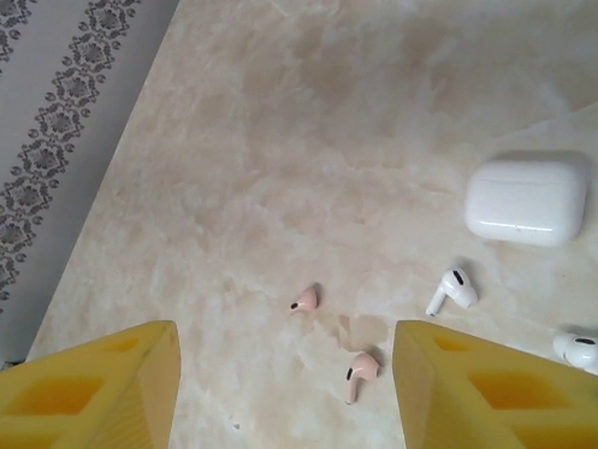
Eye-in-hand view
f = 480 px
Input: quick one: does the pinkish earbud @ (x=365, y=367) move right or left to get to the white earbud @ (x=585, y=353)?
Output: right
Input: what vertical direction in the picture gets the gripper away from the pinkish earbud @ (x=365, y=367), down or up?
Output: up
Input: up or down in the image to move the gripper away from the white earbud @ (x=585, y=353)?
Output: up
